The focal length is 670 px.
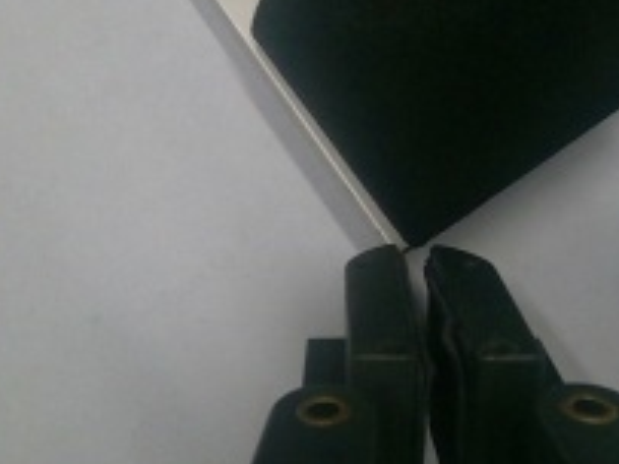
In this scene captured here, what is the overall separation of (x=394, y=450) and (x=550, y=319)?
0.051 metres

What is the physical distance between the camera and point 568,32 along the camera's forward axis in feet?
0.370

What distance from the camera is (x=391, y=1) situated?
11.5 centimetres

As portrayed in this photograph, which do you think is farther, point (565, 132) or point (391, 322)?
point (565, 132)

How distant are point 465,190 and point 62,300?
0.073 metres

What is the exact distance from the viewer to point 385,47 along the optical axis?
0.380ft

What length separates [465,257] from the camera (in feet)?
0.309

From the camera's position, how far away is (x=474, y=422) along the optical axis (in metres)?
0.071

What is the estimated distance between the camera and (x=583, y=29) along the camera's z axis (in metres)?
0.113

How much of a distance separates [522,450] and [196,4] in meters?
0.099

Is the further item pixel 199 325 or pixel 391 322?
pixel 199 325

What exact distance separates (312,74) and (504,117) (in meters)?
0.035

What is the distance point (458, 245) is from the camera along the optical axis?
0.111 m

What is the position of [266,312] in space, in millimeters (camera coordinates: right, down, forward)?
(-7, 14, 116)

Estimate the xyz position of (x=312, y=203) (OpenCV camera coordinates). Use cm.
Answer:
(0.1, -0.5, 11.8)

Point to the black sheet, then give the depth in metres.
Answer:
(507, 38), 0.113 metres

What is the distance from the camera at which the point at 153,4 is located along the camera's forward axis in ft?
0.423
